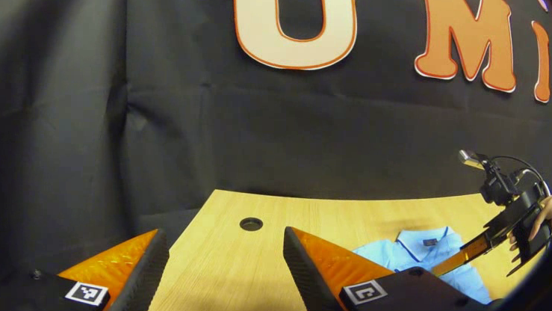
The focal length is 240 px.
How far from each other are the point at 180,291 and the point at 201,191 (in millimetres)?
403

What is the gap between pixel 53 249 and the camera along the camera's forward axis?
361 mm

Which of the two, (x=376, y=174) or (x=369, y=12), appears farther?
(x=376, y=174)

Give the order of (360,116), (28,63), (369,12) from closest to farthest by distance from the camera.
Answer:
(28,63), (369,12), (360,116)

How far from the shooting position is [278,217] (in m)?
0.590

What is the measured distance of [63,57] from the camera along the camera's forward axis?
0.314 meters

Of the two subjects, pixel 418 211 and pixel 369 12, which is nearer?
pixel 369 12

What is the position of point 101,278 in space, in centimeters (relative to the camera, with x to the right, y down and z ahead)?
(-7.4, 6.9, 7.5)

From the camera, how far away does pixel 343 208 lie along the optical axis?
629mm

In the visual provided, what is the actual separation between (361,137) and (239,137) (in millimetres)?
324

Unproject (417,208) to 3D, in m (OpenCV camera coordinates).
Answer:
(0.420, 0.180, 0.595)

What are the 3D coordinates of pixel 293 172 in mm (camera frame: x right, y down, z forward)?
(51, 53, 660)

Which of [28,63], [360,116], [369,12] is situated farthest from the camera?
[360,116]

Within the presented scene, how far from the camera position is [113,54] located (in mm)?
418

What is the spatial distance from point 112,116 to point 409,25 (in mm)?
741

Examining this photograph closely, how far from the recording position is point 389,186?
627mm

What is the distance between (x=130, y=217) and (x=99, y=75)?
439 millimetres

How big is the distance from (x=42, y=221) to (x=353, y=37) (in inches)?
34.62

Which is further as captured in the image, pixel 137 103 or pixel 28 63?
pixel 137 103

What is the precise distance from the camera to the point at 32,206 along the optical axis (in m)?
0.318

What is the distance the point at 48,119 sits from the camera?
1.063 ft

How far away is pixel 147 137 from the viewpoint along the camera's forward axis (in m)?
0.562

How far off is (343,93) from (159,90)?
1.505ft
